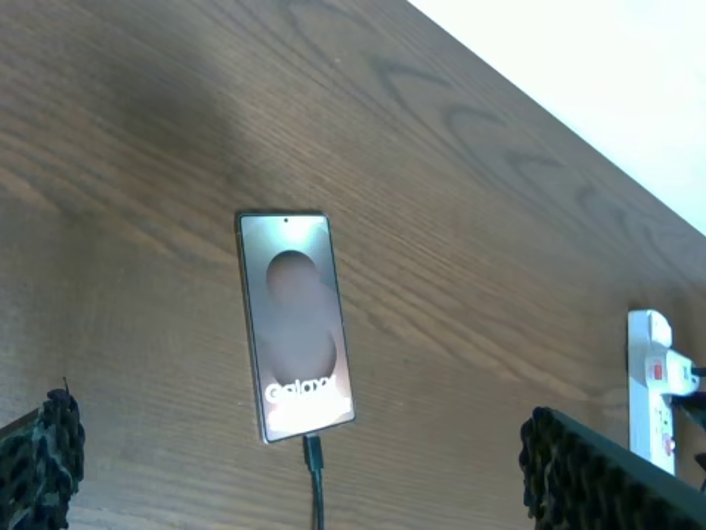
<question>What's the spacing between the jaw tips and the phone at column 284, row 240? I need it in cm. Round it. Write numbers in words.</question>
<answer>twenty-seven centimetres</answer>
